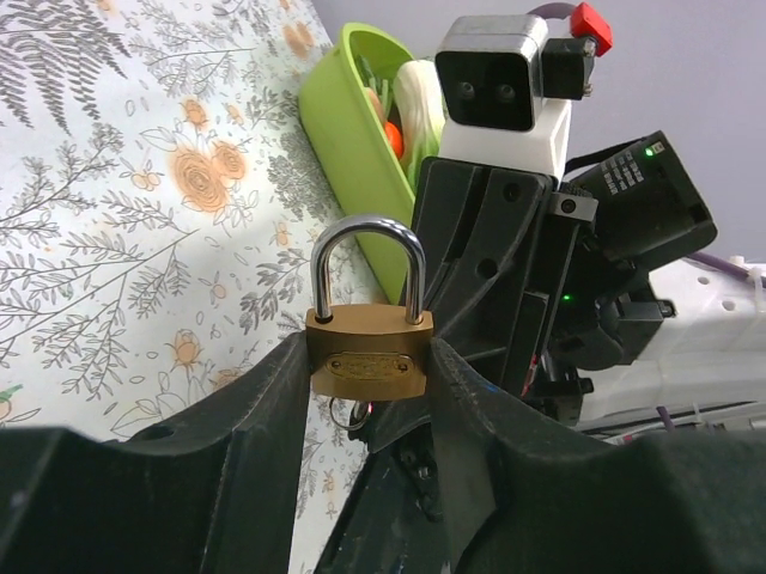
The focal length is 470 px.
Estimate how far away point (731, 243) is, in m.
0.605
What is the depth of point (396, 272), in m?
0.457
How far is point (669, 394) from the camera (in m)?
0.378
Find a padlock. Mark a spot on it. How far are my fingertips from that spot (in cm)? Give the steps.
Where the fingertips would meet: pixel (369, 348), depth: about 14.9 cm
Padlock: pixel (368, 349), depth: about 13.4 cm
Ahead = object depth - fingertip depth = 13.4 - 14.9 = -1.5 cm
Right of the fingertips: about 0.0 cm
Down from the fingertips: about -0.1 cm
Distance = sqrt(ahead^2 + right^2 + down^2) = sqrt((-1.5)^2 + 0.0^2 + (-0.1)^2) = 1.5 cm
